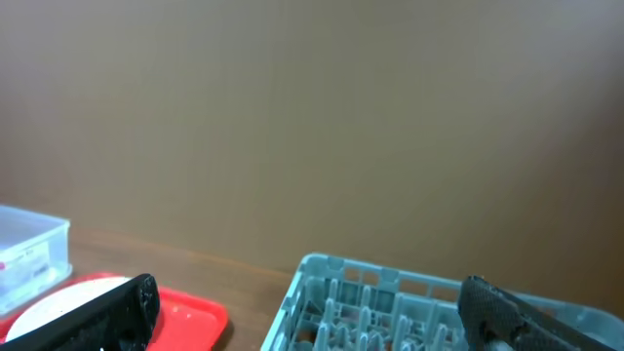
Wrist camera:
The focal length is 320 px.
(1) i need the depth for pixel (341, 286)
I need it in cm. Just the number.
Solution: 56.9
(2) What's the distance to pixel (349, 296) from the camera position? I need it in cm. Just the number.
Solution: 57.0
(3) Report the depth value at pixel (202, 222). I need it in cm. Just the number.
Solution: 70.0
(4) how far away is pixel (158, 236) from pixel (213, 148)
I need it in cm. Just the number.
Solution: 26.4
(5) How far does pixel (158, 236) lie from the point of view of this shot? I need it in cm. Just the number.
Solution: 73.3
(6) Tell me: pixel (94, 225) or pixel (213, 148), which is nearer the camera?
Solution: pixel (213, 148)
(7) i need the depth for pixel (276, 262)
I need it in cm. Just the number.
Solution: 68.6
